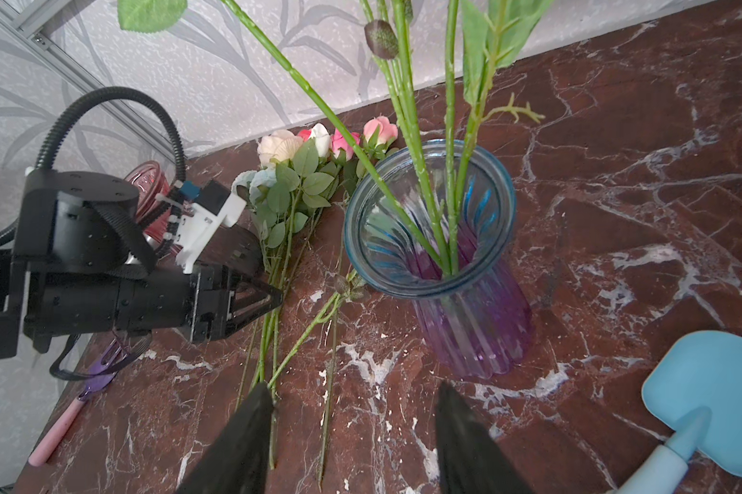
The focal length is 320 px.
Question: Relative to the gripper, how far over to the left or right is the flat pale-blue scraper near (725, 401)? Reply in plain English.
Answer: Lining my fingers up with the flat pale-blue scraper near (725, 401) takes a sideways move of 0.280m right.

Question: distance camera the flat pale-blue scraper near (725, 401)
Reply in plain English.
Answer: The z-distance from the camera to the flat pale-blue scraper near (725, 401) is 0.237m.

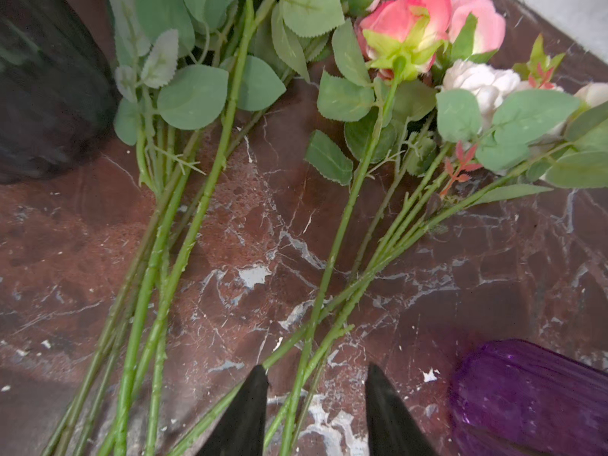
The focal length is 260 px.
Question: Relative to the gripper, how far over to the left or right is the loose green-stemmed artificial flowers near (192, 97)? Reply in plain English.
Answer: Lining my fingers up with the loose green-stemmed artificial flowers near (192, 97) takes a sideways move of 0.066m left.

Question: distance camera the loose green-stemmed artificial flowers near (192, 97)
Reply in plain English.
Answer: The z-distance from the camera to the loose green-stemmed artificial flowers near (192, 97) is 0.144m.

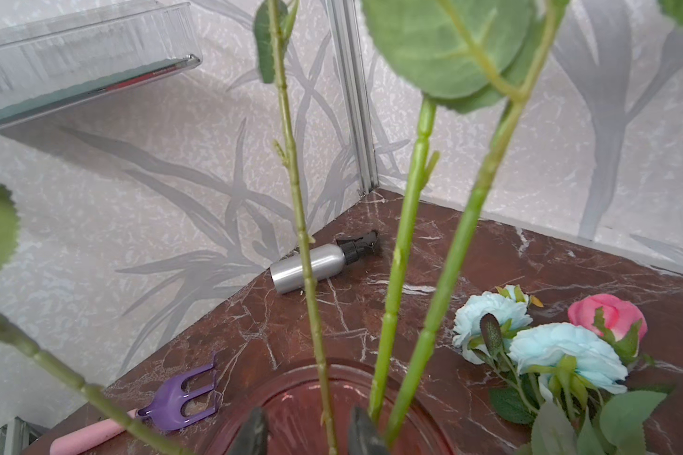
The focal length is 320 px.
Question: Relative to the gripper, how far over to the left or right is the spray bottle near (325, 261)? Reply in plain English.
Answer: Lining my fingers up with the spray bottle near (325, 261) takes a sideways move of 0.039m right.

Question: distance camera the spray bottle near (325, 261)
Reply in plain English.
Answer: The z-distance from the camera to the spray bottle near (325, 261) is 0.486m.

